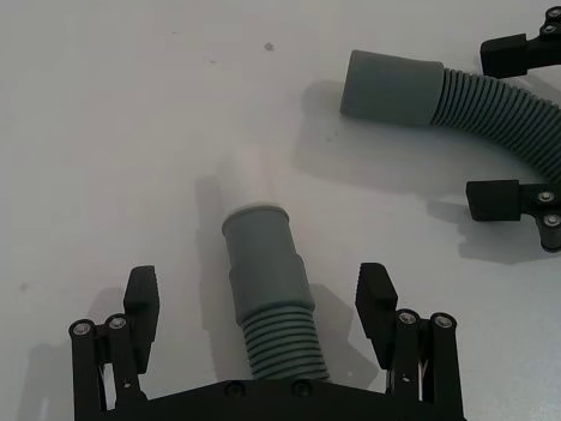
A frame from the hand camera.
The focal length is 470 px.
From the lens, pixel 498,376 is about 19.1 centimetres away.
Of pixel 178,172 and pixel 339,335, the camera is farther from pixel 178,172.
The camera sees pixel 484,271 at a depth of 21.3 centimetres.
Pixel 492,229 has a depth from the camera of 22.3 centimetres.
